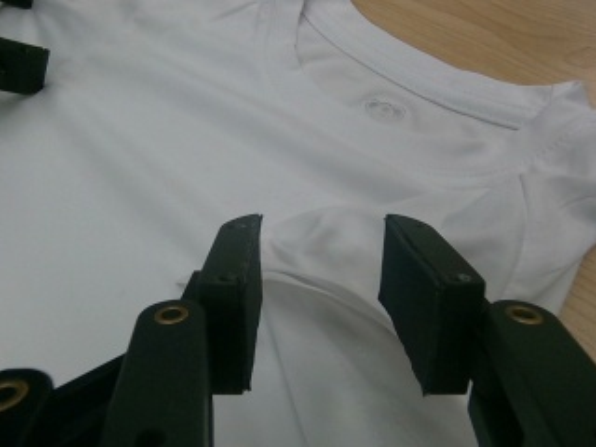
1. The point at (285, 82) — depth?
18.5 cm
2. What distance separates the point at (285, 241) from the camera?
13.5 cm
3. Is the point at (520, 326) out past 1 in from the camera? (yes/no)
Yes
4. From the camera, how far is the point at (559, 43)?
18.1 cm
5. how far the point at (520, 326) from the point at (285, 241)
8.1 cm
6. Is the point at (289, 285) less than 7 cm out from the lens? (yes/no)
No
